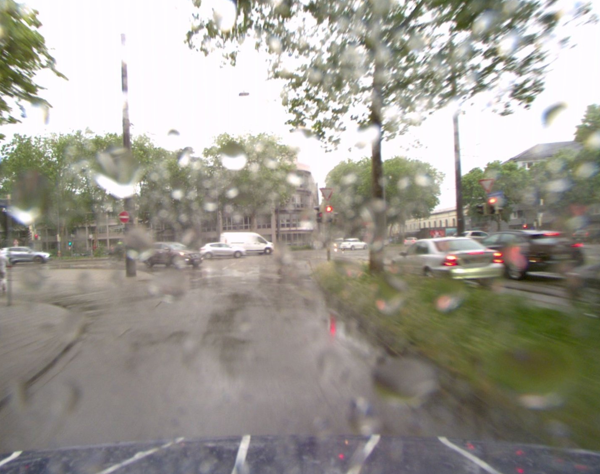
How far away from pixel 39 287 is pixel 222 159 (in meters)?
46.0

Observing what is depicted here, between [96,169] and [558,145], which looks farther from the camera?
[558,145]

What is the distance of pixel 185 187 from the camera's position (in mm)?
61587

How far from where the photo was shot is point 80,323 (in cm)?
825

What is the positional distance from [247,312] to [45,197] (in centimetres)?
5913

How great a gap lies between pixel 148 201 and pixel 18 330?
55.9 m

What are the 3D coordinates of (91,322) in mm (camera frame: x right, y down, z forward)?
(-4929, 1996, 8304)

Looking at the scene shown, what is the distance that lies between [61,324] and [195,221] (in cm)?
6712

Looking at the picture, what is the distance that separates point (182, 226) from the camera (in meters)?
71.2

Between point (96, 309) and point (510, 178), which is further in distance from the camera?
point (510, 178)

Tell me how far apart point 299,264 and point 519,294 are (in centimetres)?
1430

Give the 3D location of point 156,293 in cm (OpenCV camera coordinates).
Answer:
(-496, 193, 1239)

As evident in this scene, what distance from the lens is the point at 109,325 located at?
7.76 meters

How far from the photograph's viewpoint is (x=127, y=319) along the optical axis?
8.35 metres

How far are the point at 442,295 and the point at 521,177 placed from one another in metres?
65.5

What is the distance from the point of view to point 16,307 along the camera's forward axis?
10838 mm

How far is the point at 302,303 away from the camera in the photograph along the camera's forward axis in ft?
33.0

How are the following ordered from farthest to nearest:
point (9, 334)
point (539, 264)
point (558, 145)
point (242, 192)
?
point (558, 145)
point (242, 192)
point (539, 264)
point (9, 334)

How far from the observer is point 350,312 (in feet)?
26.1

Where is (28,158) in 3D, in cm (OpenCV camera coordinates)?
(-3941, -1143, 5024)

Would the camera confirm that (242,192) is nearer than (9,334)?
No

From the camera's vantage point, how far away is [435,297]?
312 inches

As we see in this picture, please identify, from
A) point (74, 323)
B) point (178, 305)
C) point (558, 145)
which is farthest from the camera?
point (558, 145)
